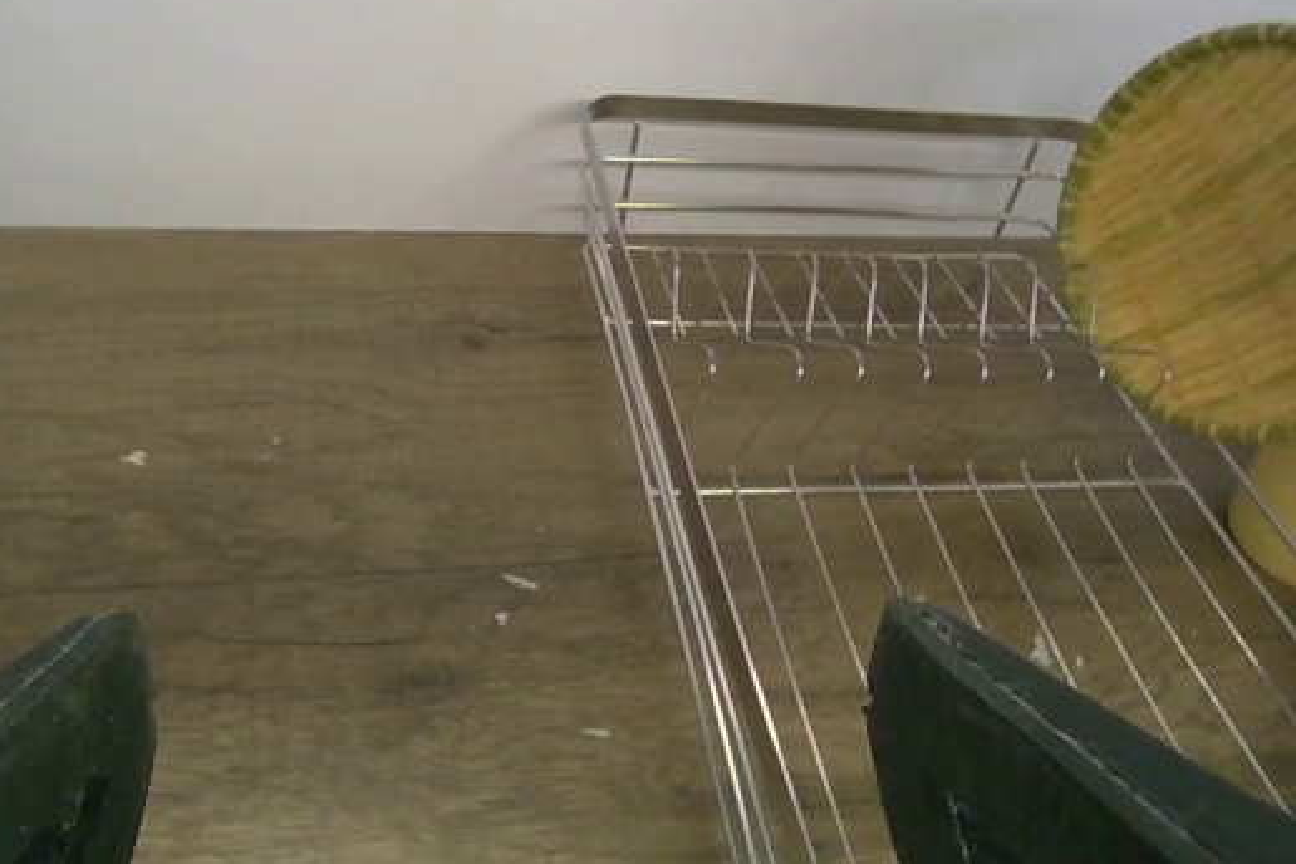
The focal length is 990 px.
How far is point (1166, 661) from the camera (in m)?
0.436
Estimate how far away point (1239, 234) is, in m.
0.427
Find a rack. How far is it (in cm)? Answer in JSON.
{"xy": [872, 403], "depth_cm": 53.1}
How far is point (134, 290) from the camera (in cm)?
52.4
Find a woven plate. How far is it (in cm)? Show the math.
Pixel: (1179, 209)
Edges: (1177, 46), (1177, 420)
Apparent size = 420 - 46 = 374 px
Actual size ~ 16.6 cm
Distance = focal length * actual size / apparent size = 990 * 16.6 / 374 = 43.9 cm
